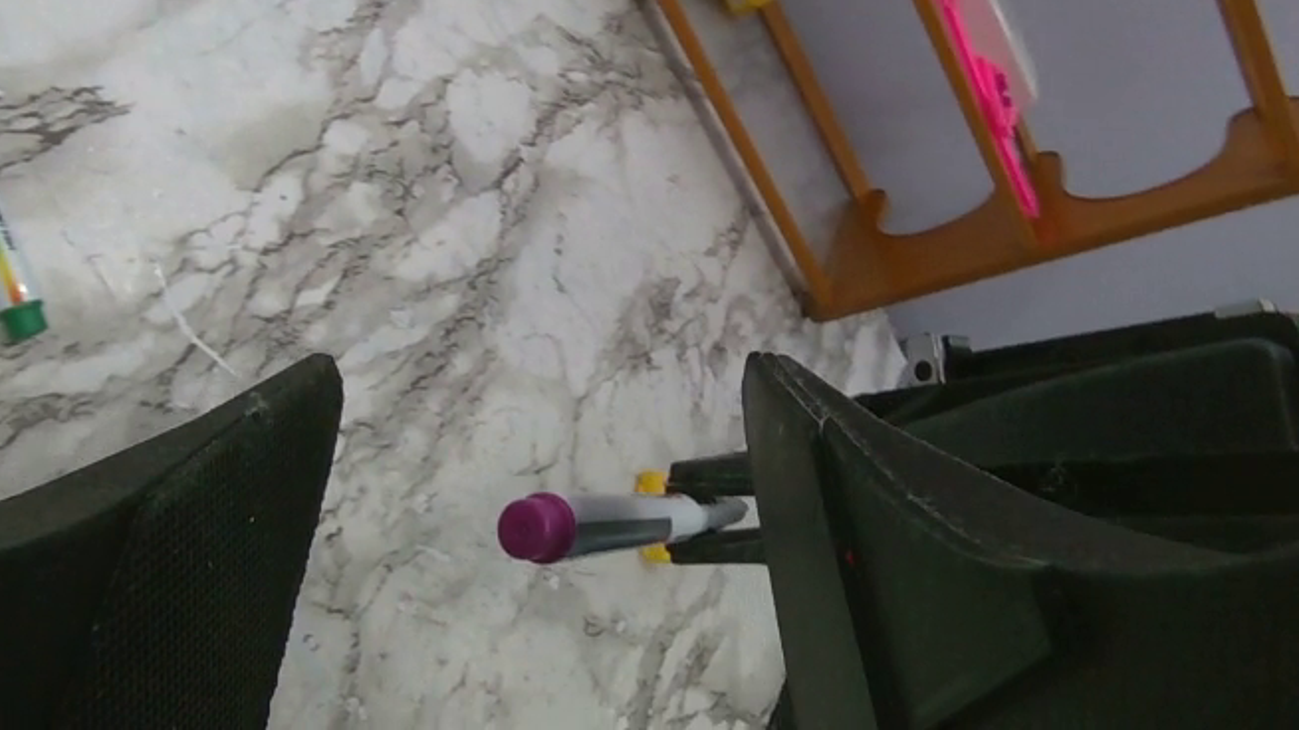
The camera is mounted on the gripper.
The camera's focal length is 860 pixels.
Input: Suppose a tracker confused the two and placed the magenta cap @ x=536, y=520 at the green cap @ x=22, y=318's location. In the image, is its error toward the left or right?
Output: left
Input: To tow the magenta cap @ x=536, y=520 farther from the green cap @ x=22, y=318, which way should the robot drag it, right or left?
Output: right
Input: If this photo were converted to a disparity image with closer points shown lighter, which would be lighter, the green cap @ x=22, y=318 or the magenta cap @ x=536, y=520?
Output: the magenta cap
